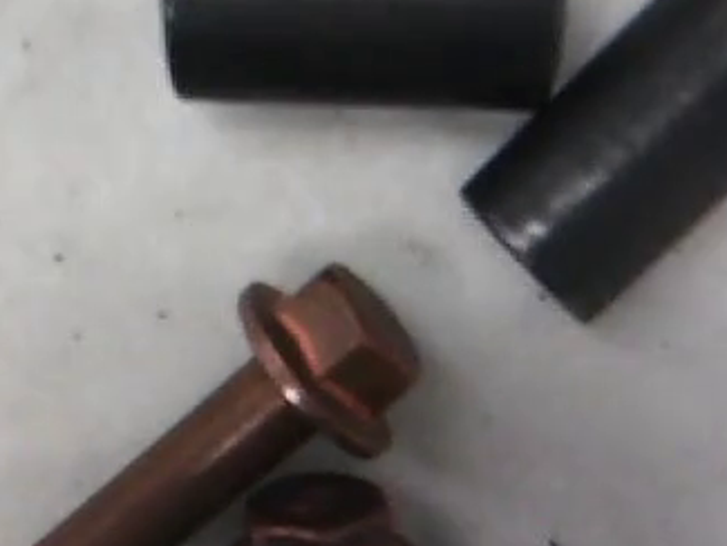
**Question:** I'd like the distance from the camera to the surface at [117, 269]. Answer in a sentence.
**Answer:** The surface at [117, 269] has a depth from the camera of 11.1 centimetres.

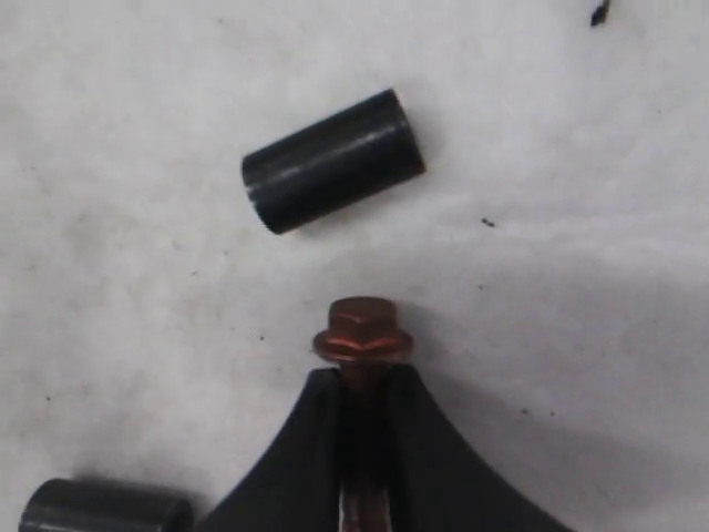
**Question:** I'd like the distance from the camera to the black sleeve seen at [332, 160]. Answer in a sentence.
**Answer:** The black sleeve seen at [332, 160] has a depth from the camera of 10.6 centimetres.

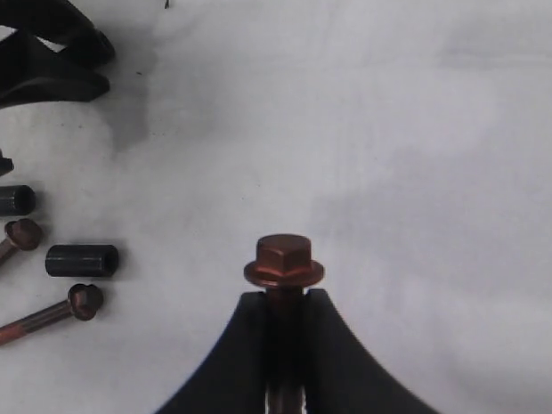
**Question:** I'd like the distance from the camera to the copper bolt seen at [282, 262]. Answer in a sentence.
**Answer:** The copper bolt seen at [282, 262] has a depth from the camera of 10.3 centimetres.

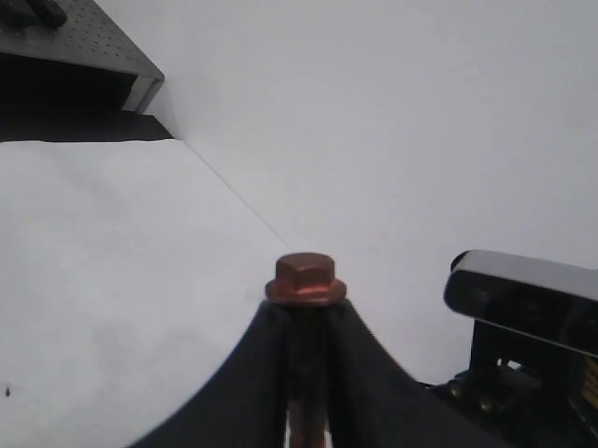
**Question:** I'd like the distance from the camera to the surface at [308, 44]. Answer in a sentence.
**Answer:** The surface at [308, 44] has a depth from the camera of 64.9 centimetres.

